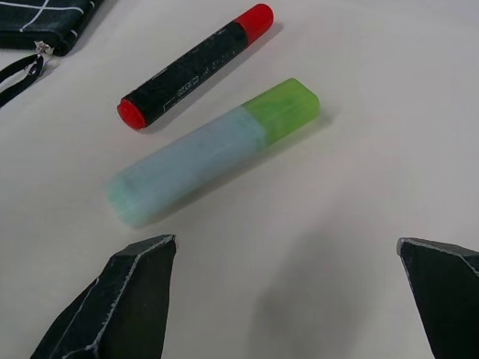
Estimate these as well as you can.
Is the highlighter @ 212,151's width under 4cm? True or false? true
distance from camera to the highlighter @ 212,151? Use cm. The distance between the lens and the highlighter @ 212,151 is 18.3cm.
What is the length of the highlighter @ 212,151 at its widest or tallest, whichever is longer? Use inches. At full length, the highlighter @ 212,151 measures close to 4.7in.
